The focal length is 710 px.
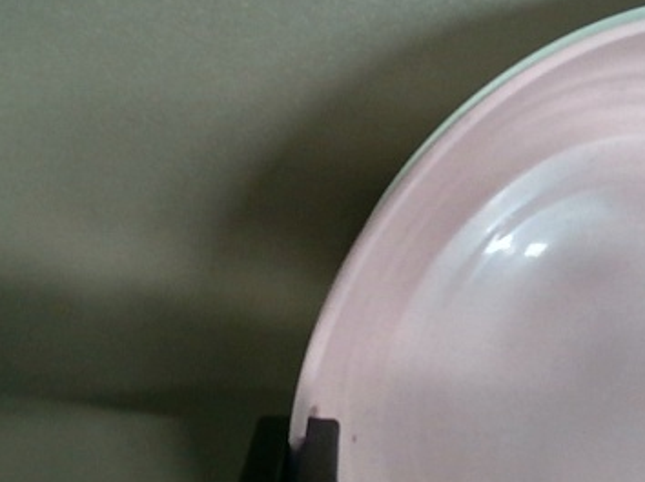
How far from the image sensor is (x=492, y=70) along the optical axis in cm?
16.9

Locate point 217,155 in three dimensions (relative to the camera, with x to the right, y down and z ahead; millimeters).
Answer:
(-24, -20, 162)

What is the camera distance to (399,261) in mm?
162

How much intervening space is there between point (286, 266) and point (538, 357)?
0.07 m

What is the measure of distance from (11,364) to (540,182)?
132 mm

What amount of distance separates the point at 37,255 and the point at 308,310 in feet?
0.22

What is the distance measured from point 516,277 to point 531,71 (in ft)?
0.17

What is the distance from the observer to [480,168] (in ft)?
0.52

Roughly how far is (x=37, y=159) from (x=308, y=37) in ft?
0.21

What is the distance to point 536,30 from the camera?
0.17m

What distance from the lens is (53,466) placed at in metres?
0.18

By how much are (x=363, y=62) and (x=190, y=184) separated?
0.05 m

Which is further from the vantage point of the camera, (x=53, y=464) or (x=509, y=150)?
(x=53, y=464)

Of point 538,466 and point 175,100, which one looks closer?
point 175,100

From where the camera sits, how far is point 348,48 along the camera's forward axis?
160mm

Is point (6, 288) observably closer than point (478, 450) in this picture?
Yes

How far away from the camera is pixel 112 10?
14.6cm

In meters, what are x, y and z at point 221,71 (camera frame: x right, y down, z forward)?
(-0.022, -0.037, 0.155)

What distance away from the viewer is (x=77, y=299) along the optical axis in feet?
0.55

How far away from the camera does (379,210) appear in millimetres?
156

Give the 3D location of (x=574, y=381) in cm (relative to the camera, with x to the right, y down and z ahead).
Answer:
(6.7, 3.7, 18.7)
